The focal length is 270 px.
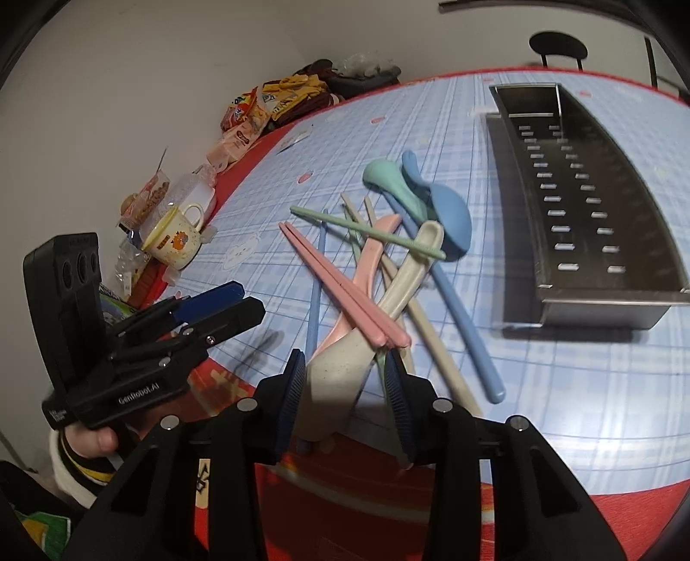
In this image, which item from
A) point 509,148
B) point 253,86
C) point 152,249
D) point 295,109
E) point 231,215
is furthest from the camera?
point 253,86

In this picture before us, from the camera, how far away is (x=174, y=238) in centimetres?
37.0

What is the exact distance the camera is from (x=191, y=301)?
182mm

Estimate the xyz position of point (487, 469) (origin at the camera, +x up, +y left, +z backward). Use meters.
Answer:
(-0.086, -0.068, -0.090)

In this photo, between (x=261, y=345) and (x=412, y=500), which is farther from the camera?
(x=261, y=345)

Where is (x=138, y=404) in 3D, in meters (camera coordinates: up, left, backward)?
(-0.056, 0.098, -0.089)

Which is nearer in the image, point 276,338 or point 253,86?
point 276,338

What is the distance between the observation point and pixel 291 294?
225mm

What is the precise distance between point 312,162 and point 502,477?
424 mm

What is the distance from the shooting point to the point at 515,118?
0.709 ft

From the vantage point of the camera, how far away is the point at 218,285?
30.7 centimetres

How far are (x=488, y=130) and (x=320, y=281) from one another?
9.72 inches

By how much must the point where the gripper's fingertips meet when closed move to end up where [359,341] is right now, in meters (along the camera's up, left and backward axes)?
(0.008, -0.007, -0.010)

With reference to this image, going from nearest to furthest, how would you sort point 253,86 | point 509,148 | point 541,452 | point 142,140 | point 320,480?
1. point 541,452
2. point 320,480
3. point 509,148
4. point 142,140
5. point 253,86

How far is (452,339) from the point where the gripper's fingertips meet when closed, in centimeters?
6.1

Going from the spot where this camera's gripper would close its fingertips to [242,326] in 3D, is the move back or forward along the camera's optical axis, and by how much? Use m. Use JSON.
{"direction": "forward", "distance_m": 0.022}

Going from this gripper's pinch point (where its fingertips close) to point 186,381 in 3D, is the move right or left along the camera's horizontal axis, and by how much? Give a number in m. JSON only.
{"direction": "left", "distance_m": 0.077}

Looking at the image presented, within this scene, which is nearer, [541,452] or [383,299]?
[541,452]

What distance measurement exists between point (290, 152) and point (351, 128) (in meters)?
0.14

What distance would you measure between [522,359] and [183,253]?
47.0cm

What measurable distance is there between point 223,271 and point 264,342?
15.6 cm

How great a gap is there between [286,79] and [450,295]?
1.13m

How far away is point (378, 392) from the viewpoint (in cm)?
14.1

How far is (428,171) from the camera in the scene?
231 millimetres

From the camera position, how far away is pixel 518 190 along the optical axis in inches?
6.54

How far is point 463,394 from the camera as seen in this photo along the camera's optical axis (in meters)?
0.12

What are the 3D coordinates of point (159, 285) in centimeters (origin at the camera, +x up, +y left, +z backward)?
(0.5, 38.4, -45.8)
